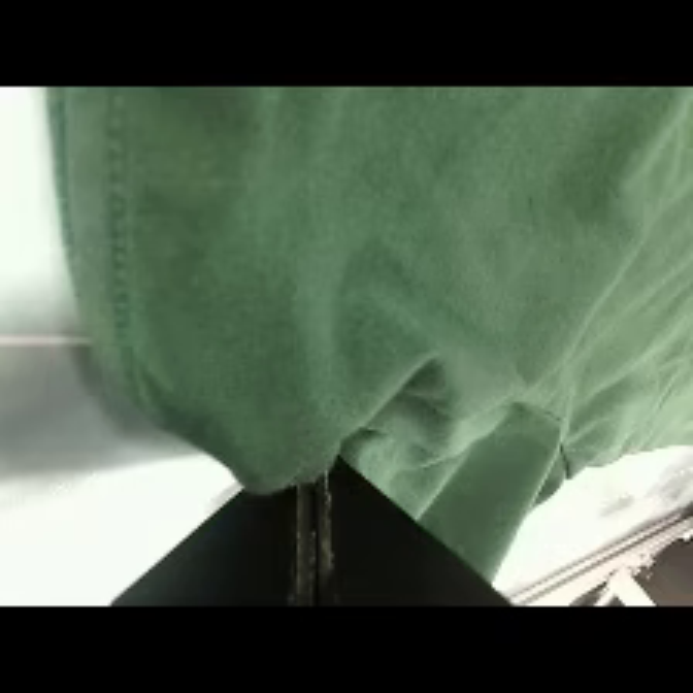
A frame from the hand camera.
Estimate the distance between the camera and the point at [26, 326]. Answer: 11 cm.
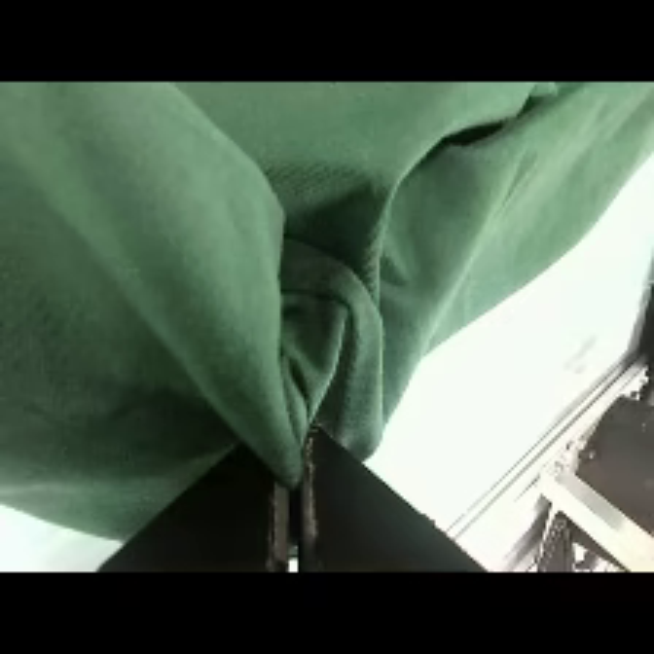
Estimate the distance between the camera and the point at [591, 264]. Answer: 47 cm.
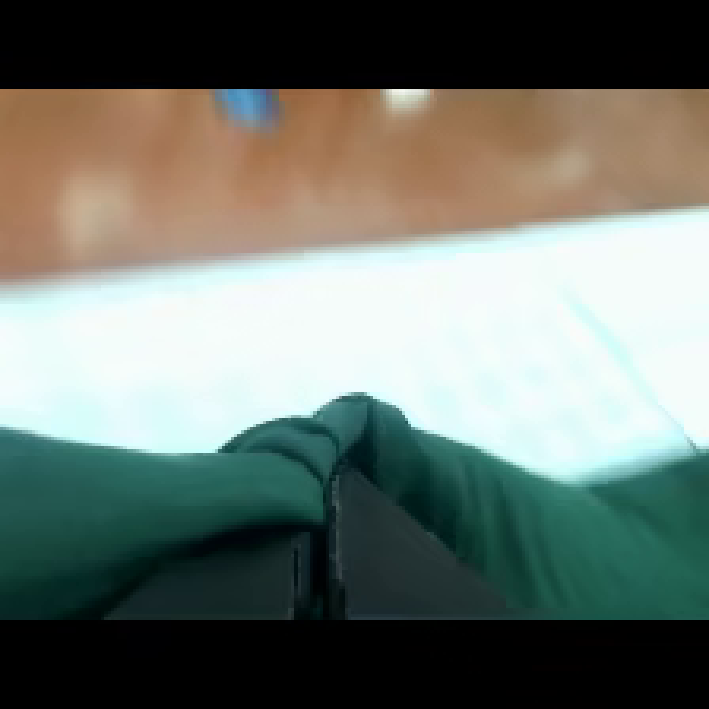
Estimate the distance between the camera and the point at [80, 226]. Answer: 84 cm.
